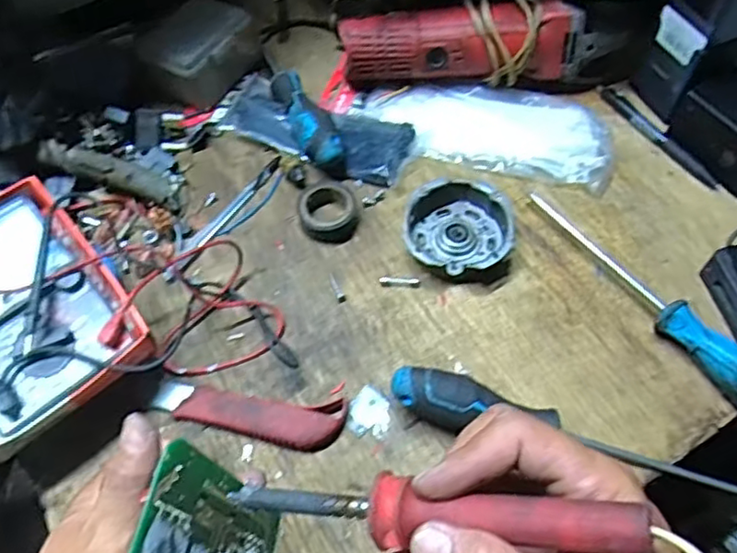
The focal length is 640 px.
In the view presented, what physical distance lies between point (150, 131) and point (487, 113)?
30.7 centimetres

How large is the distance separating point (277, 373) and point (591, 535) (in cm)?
28.8

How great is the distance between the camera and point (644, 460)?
1.411 feet

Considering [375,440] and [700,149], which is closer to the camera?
[375,440]

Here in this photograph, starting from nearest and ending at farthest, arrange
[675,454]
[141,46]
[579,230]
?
[675,454] < [579,230] < [141,46]

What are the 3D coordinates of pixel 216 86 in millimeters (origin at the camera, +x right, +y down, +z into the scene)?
(-140, -174, 582)

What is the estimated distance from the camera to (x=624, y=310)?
48.9cm

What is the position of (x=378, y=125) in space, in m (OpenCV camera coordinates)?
(0.009, -0.135, 0.572)

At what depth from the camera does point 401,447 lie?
17.57 inches

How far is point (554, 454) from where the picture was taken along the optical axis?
0.252 m

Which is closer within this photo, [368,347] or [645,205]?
[368,347]

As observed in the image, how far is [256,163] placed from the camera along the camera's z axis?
0.572 metres

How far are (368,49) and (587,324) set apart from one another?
298mm

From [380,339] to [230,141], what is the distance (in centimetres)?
24.1

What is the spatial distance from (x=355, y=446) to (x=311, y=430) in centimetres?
3.4

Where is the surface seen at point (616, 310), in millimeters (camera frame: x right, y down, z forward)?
(189, 26, 489)

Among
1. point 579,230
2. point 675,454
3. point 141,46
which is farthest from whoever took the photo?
point 141,46

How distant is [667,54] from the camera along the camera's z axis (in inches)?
21.00

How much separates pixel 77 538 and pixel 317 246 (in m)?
0.281

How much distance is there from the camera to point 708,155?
52.9 cm

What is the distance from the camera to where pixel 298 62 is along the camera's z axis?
638mm

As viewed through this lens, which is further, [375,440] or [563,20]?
[563,20]

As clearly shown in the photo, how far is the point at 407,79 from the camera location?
598 millimetres
